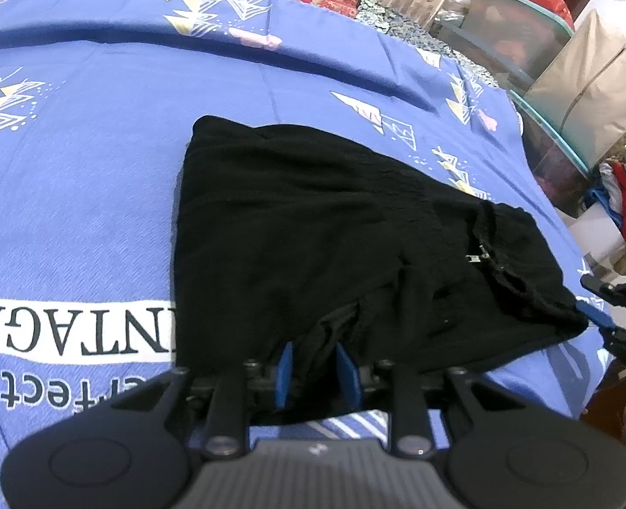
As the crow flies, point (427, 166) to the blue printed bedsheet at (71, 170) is 0.404m.
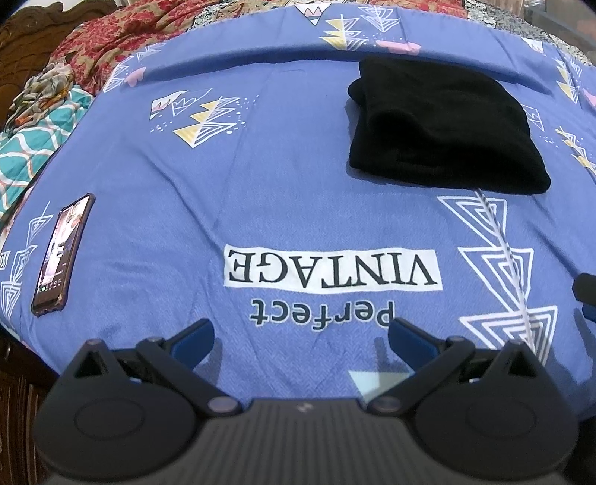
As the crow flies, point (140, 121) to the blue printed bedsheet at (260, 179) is 0.297m.
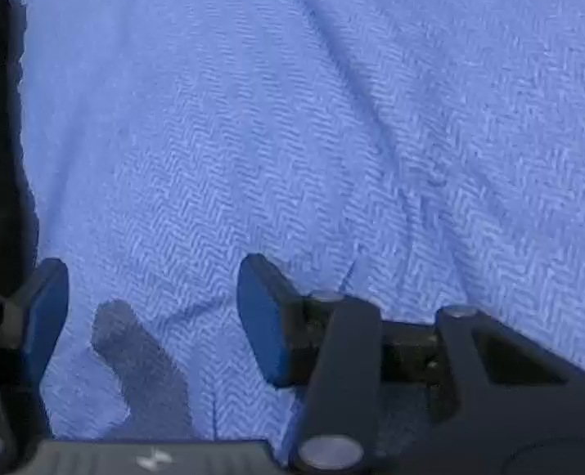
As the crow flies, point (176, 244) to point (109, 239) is 0.025m.
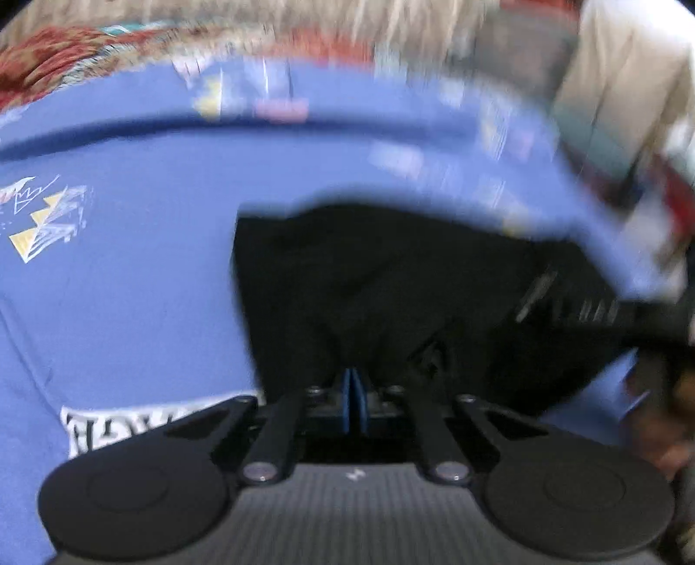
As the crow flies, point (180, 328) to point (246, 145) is 0.315m.
